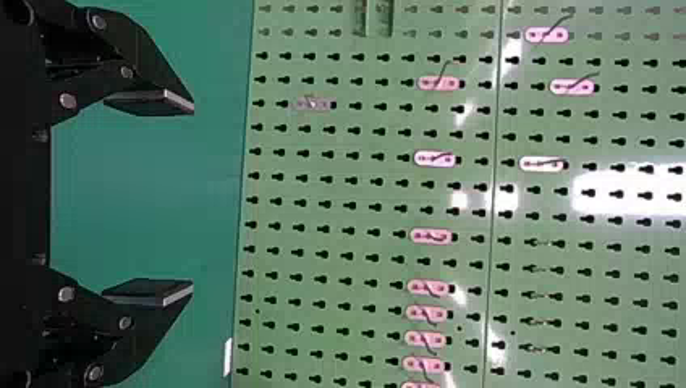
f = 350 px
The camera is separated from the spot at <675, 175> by sixty-five centimetres.
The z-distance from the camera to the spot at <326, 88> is seventy-three centimetres.
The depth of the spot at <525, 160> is sixty-nine centimetres.
